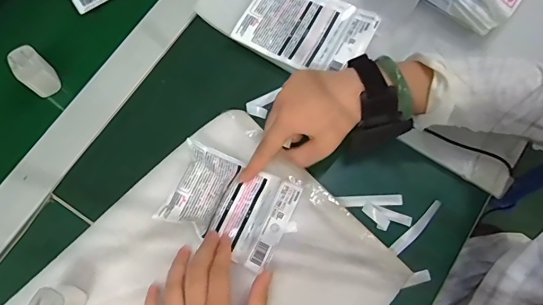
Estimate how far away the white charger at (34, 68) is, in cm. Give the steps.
Edge pixels: (12, 50), (56, 93)
True size ≈ 7.0 cm
Size in pixels = √((56 - 12)² + (93 - 50)²) = 62 px
Focal length ≈ 420 px
Depth = focal length × true size / size in pixels = 420 × 7.0 / 62 = 47.4 cm
